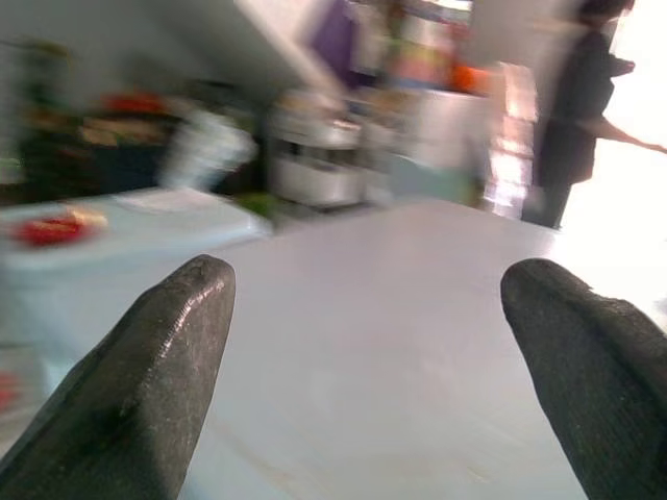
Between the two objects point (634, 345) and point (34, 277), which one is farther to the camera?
point (34, 277)

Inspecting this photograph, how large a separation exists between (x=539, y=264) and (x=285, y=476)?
0.201m

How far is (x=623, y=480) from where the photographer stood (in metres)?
0.064

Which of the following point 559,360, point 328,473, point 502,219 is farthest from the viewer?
point 502,219

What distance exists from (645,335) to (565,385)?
0.060ft

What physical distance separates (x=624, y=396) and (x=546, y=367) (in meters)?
0.023

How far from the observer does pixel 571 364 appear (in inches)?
2.98

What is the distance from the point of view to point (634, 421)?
6.1 centimetres

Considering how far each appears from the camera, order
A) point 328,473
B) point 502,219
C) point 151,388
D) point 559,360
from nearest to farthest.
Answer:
point 151,388 → point 559,360 → point 328,473 → point 502,219

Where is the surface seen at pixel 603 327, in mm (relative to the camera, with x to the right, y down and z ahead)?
(45, 14, 69)

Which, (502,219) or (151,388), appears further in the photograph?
(502,219)

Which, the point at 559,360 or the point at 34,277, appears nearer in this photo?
the point at 559,360

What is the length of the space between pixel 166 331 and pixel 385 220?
76.3cm

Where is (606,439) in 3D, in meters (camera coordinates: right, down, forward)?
(0.043, 0.031, 0.066)

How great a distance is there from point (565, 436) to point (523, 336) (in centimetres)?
2.2

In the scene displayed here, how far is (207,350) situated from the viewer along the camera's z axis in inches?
3.26

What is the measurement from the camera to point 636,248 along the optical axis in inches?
28.60

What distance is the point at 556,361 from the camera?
0.267 ft

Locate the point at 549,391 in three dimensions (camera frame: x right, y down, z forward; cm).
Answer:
(4.3, 3.0, 8.4)

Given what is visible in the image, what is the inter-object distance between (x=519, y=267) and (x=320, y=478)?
0.191 m

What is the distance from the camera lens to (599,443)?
0.224ft

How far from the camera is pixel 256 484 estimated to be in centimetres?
23.0

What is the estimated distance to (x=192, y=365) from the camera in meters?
0.074
